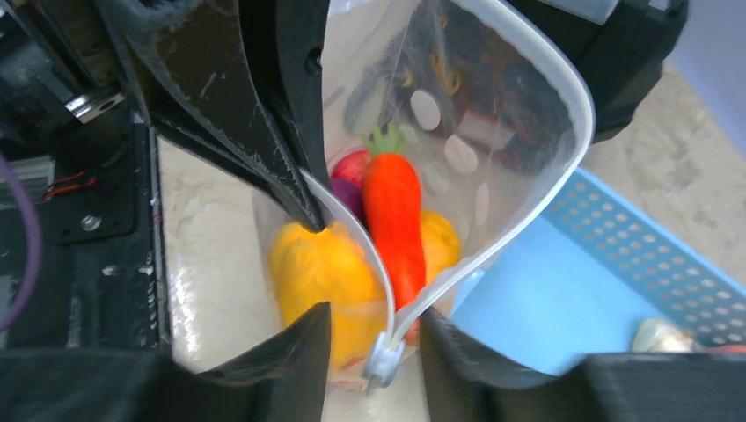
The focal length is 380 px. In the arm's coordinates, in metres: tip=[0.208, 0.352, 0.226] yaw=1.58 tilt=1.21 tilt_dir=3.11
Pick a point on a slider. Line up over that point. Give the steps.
Slider: at (382, 360)
Going straight down, the gripper lands at: (347, 367)
Error right in the picture ≈ 0.001 m
Error up in the picture ≈ -0.021 m
Picture right, in the arm's axes = (cos(yaw), sin(yaw)) = (cos(1.58), sin(1.58)) = (-0.009, 1.000)
Picture up, in the arm's axes = (-sin(yaw), cos(yaw)) = (-1.000, -0.009)
Move = error right · picture right + error up · picture up = 0.001 · (-0.009, 1.000) + (-0.021) · (-1.000, -0.009) = (0.021, 0.001) m
Target = tip + move = (0.208, 0.352) + (0.021, 0.001) = (0.229, 0.353) m
Length of the move = √(0.021² + 0.001²) = 0.021 m
Already lined up (within 0.02 m)? 0.021 ≥ 0.02, so no
